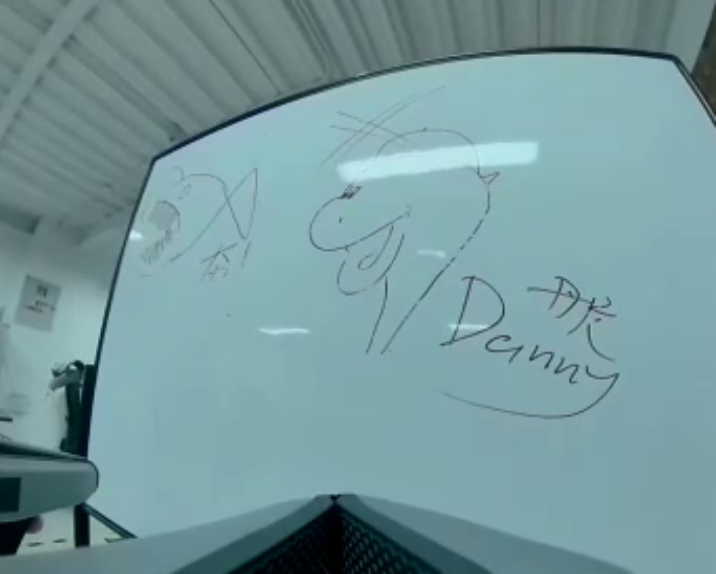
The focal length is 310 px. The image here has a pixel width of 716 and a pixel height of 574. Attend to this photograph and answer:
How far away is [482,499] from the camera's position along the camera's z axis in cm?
27.5

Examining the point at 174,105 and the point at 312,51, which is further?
the point at 174,105

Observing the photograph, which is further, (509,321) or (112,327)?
(112,327)

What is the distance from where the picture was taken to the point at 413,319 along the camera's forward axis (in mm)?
377

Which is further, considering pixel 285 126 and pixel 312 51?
pixel 312 51

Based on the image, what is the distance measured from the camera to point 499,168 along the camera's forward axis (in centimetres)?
41.3

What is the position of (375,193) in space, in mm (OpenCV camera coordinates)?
(26, -136, 464)

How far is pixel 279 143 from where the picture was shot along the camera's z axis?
0.587m

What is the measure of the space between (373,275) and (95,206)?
3.762m

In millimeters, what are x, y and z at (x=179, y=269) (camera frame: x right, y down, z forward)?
(-346, -44, 569)

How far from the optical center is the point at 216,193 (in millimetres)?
604

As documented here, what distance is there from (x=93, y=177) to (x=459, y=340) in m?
3.446

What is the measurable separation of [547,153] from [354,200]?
27.8 cm

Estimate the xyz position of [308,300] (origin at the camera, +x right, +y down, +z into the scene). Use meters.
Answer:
(-0.068, 0.018, 0.437)

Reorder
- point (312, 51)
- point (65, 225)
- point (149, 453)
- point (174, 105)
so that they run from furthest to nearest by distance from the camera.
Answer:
1. point (65, 225)
2. point (174, 105)
3. point (312, 51)
4. point (149, 453)

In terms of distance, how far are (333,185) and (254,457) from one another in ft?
1.386

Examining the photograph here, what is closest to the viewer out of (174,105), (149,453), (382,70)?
(149,453)

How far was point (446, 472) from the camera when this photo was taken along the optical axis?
29.8 centimetres

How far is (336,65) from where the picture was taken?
1.676 meters

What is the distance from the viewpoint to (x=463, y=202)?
16.20 inches

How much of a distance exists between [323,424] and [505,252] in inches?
12.07

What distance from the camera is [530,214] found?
375 mm

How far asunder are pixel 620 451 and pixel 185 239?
0.757 meters
